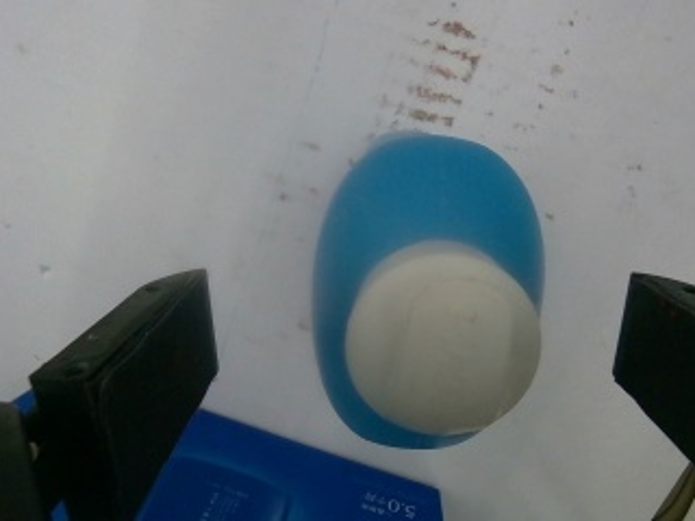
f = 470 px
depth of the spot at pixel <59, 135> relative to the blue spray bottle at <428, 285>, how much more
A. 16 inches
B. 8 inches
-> B
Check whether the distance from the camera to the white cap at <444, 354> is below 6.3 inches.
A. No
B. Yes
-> B
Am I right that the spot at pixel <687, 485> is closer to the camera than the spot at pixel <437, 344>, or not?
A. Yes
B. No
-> B
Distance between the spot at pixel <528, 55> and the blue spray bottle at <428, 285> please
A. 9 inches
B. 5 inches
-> A
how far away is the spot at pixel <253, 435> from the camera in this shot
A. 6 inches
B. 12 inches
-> B
